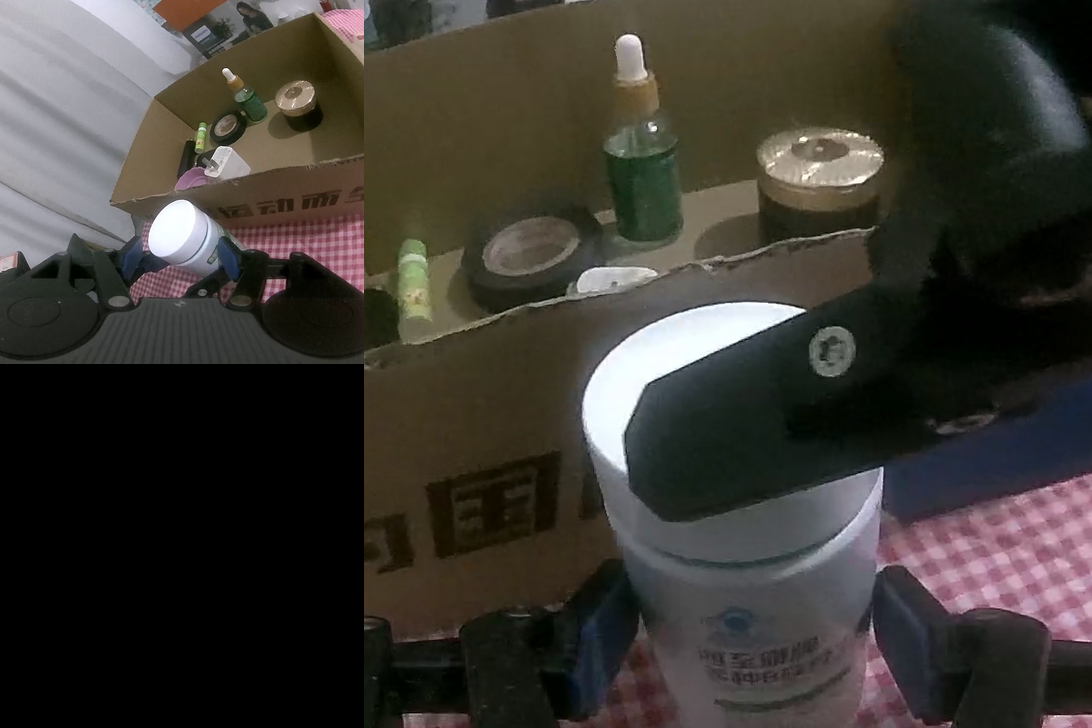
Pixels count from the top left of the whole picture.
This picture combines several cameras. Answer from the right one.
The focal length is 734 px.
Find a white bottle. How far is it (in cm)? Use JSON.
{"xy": [754, 596], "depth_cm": 10.1}
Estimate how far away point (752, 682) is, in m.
0.116
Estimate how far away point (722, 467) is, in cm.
8.0
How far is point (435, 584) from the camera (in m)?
0.186
